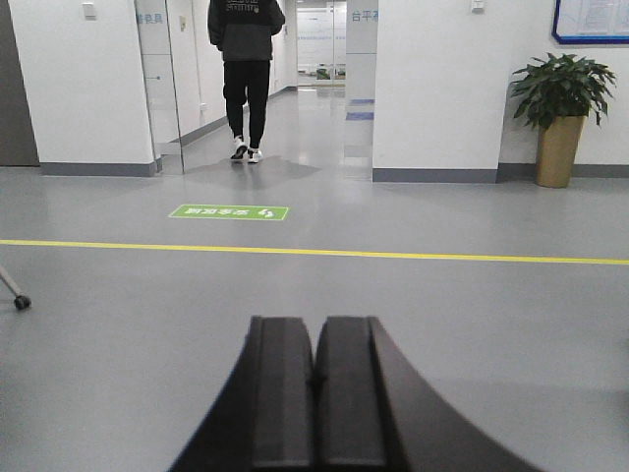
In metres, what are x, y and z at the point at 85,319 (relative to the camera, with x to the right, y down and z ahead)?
(-0.878, 0.379, 1.857)

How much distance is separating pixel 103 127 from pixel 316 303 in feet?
8.753

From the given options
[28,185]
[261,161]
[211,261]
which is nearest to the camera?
[211,261]

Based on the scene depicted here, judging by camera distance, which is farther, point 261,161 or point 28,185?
point 261,161

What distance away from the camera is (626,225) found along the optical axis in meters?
2.722

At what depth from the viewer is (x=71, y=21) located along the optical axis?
3.544 m

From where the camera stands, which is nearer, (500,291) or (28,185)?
(500,291)

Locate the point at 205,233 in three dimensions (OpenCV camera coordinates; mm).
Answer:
(-606, 76, 2689)

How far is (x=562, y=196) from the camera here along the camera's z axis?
3.269 meters

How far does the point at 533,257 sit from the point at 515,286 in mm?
365

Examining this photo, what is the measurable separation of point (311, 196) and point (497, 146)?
1.419m

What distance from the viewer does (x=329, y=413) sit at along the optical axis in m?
0.090

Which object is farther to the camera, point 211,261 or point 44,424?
point 211,261

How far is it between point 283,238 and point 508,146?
2.069 metres

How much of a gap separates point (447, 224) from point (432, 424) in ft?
9.173

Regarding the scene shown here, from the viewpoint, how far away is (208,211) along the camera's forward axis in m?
3.047

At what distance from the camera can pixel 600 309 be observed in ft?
6.177

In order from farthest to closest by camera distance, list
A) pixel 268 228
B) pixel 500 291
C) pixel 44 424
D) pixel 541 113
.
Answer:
pixel 541 113, pixel 268 228, pixel 500 291, pixel 44 424

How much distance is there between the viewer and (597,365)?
5.120 ft

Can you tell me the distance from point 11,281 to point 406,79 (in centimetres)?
271.7

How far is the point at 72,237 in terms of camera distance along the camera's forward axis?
8.720ft

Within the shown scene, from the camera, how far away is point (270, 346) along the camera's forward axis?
10.5 cm

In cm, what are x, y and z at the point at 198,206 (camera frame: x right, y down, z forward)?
(-76.2, -9.1, 315.4)
